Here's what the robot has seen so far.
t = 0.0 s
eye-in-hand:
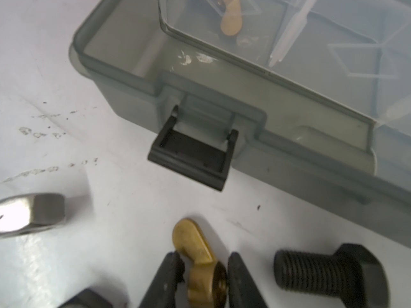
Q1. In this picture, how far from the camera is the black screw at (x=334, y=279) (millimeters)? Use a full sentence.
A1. Along the camera's viewing axis, the black screw at (x=334, y=279) is 94 millimetres out.

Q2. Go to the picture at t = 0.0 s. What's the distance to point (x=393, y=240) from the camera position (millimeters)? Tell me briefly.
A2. Measured from the camera, point (x=393, y=240) is 119 millimetres away.

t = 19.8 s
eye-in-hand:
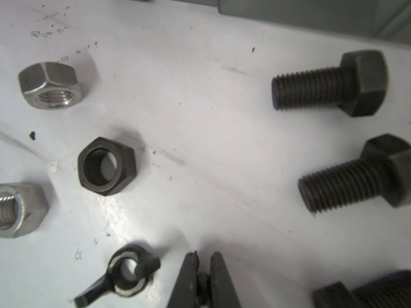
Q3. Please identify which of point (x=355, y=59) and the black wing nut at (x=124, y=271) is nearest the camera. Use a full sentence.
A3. Out of point (x=355, y=59) and the black wing nut at (x=124, y=271), closest to the camera is point (x=355, y=59).

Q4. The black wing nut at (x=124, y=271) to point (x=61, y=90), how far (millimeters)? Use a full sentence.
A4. The black wing nut at (x=124, y=271) and point (x=61, y=90) sit about 89 millimetres from each other.

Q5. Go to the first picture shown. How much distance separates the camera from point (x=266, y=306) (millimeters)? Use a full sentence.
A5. Seen from the camera, point (x=266, y=306) lies at a depth of 68 millimetres.

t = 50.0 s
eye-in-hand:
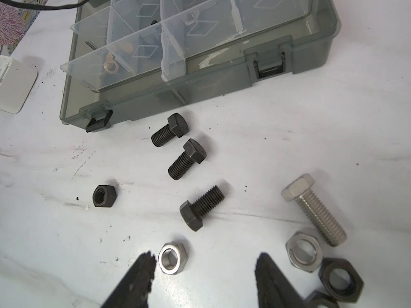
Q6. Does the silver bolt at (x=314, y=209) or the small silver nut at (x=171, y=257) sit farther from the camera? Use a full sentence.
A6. Of the pair the silver bolt at (x=314, y=209) and the small silver nut at (x=171, y=257), the one farther out is the small silver nut.

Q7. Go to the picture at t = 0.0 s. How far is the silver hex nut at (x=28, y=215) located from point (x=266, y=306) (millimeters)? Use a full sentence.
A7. The estimated distance from point (x=266, y=306) to the silver hex nut at (x=28, y=215) is 87 millimetres.

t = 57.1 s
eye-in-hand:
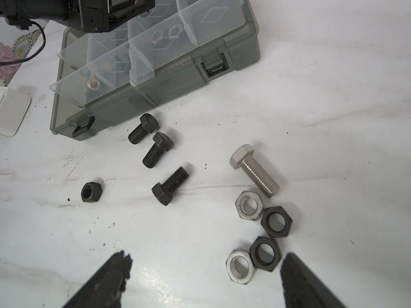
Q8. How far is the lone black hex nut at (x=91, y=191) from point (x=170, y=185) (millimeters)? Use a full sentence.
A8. The lone black hex nut at (x=91, y=191) and point (x=170, y=185) sit about 119 millimetres from each other.

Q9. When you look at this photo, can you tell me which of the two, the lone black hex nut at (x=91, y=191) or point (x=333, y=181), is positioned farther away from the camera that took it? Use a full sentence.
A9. Between the lone black hex nut at (x=91, y=191) and point (x=333, y=181), the object deeper in the scene is the lone black hex nut at (x=91, y=191).

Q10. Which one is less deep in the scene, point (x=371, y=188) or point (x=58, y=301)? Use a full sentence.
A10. In the comparison between point (x=371, y=188) and point (x=58, y=301), the closer to the camera is point (x=371, y=188).

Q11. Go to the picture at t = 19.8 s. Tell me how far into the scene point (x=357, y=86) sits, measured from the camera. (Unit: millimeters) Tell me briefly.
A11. Point (x=357, y=86) lies at roughly 82 millimetres from the camera.

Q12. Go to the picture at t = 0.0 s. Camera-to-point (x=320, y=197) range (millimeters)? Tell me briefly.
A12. Point (x=320, y=197) sits 102 millimetres from the camera.

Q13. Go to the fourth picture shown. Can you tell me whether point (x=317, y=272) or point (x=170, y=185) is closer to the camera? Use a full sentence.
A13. Between point (x=317, y=272) and point (x=170, y=185), the one that comes first in depth is point (x=317, y=272).

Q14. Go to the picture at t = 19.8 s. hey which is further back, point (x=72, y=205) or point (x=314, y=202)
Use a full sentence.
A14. Of the two, point (x=72, y=205) and point (x=314, y=202), the farther is point (x=72, y=205).

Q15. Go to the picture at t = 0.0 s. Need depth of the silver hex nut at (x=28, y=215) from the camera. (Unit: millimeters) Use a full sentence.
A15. The silver hex nut at (x=28, y=215) lies at roughly 79 millimetres from the camera.

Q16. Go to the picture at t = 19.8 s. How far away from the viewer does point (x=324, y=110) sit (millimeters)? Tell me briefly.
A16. Point (x=324, y=110) lies at roughly 103 millimetres from the camera.

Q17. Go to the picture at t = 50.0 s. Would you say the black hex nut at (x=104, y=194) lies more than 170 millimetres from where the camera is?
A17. Yes.

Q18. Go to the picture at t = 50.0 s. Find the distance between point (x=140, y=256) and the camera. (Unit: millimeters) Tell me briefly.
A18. Point (x=140, y=256) is at a depth of 93 millimetres.

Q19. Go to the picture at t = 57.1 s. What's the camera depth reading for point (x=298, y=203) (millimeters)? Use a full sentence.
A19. Seen from the camera, point (x=298, y=203) lies at a depth of 196 millimetres.

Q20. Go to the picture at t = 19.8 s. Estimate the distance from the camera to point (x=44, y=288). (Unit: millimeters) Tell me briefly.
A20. Measured from the camera, point (x=44, y=288) is 112 millimetres away.

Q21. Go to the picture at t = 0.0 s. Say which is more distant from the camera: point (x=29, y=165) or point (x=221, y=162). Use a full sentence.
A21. Seen from the camera, of point (x=29, y=165) and point (x=221, y=162) the further one is point (x=29, y=165).

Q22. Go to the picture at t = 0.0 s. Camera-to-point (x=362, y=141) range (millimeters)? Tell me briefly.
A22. Looking through the camera, point (x=362, y=141) is about 131 millimetres away.

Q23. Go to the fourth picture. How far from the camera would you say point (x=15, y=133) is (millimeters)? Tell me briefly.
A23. The distance between the lens and point (x=15, y=133) is 423 millimetres.

